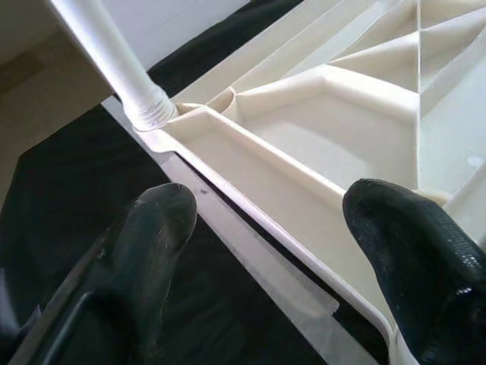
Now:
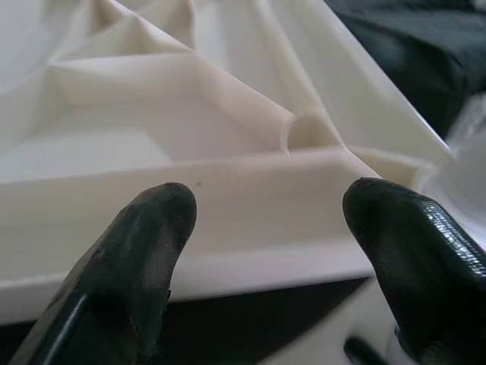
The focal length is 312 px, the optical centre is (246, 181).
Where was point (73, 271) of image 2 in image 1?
on the gripper
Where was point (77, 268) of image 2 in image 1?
on the gripper
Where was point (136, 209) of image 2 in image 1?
on the gripper
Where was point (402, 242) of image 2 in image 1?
on the gripper
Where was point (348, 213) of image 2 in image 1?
on the gripper
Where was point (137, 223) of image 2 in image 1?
on the gripper
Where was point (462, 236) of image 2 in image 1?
on the gripper
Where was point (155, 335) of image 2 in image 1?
on the gripper
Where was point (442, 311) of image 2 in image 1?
on the gripper
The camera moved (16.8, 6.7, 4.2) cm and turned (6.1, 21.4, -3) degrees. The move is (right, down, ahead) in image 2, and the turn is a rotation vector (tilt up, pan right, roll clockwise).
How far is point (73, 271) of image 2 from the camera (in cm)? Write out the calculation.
In image 1: it moves with the camera, so can't triangulate
Estimated depth ≈ 6.0 cm
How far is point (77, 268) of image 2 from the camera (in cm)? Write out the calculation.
In image 1: it moves with the camera, so can't triangulate
Estimated depth ≈ 6.0 cm
